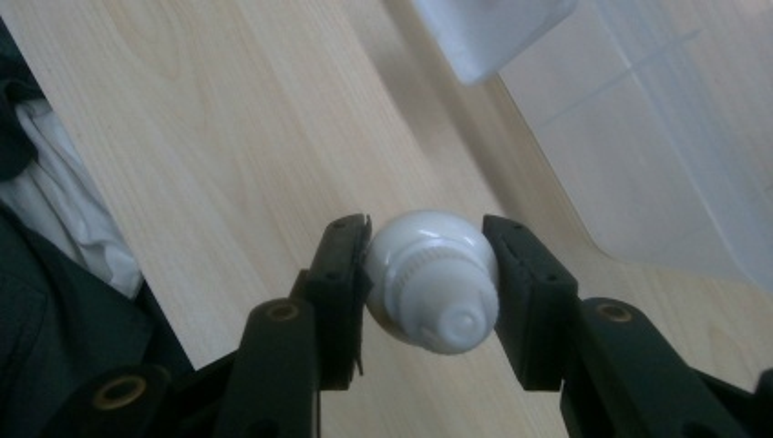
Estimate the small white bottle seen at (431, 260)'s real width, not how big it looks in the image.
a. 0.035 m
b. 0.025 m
b
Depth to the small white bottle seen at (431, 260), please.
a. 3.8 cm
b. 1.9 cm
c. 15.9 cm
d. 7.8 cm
d
